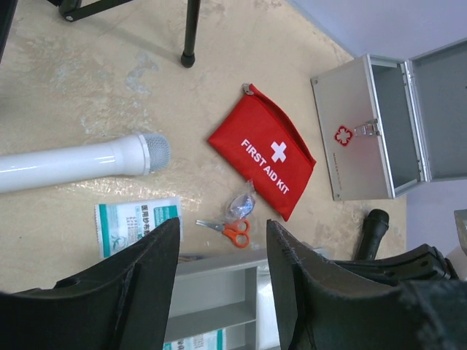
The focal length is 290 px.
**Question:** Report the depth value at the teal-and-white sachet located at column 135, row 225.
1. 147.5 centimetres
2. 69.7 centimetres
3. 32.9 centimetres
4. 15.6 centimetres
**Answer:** 3

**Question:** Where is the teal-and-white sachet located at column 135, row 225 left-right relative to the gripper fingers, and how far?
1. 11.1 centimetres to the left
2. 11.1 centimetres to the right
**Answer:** 1

